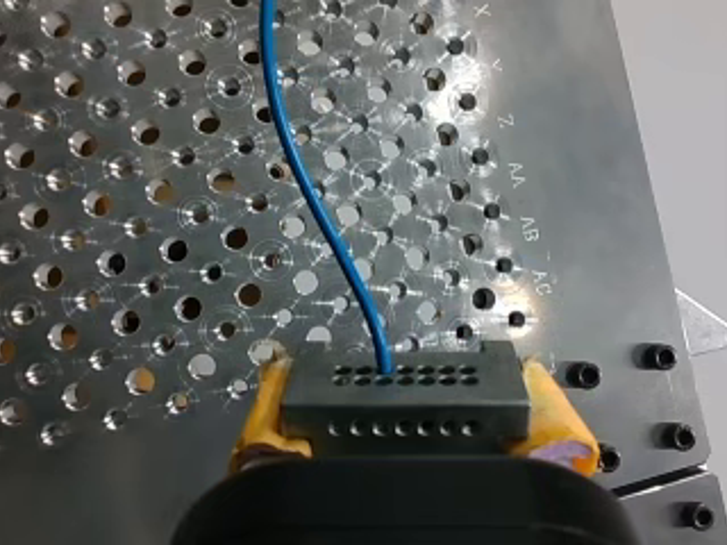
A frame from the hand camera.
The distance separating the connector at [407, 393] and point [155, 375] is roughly 139 mm.
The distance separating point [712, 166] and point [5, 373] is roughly 267 mm.
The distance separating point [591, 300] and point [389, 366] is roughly 148 mm.
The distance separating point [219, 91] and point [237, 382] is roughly 99 mm.
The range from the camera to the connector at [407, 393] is 115 mm.
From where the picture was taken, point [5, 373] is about 225 mm away.
